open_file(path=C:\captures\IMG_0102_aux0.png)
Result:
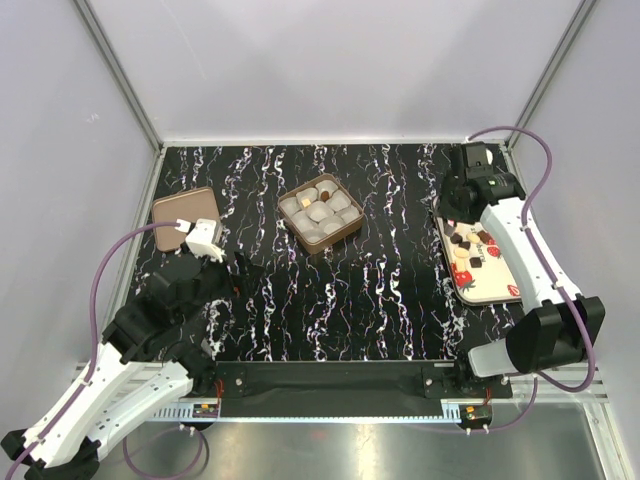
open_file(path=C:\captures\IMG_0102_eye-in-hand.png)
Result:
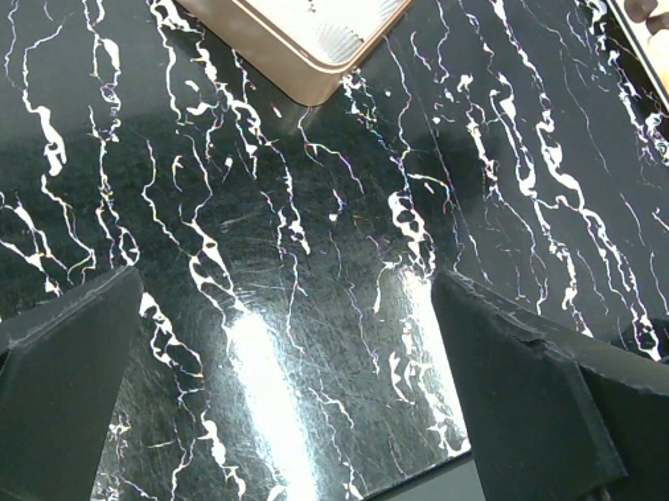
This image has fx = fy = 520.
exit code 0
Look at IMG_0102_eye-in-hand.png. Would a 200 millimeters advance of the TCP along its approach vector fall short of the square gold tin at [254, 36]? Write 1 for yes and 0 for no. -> 1
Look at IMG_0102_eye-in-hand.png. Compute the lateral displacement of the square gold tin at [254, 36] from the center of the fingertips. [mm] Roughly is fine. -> 29 millimeters left, more or less.
